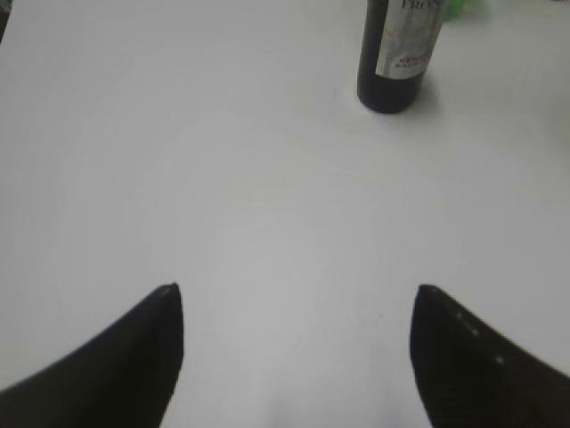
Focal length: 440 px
The z-distance from the camera to the spot at pixel 49,374 is 7.6 cm.
The camera sees the red wine at 401,53 at a depth of 34.6 cm.
The range from the camera to the spot at pixel 506,198 is 38.1 cm.
Seen from the camera, the spot at pixel 16,368 lies further off than the spot at pixel 461,330 by about 23.8 cm.
From the lens, the spot at pixel 245,188 is about 39.9 cm away.
The camera's distance to the spot at pixel 499,120 comes out to 42.2 cm.
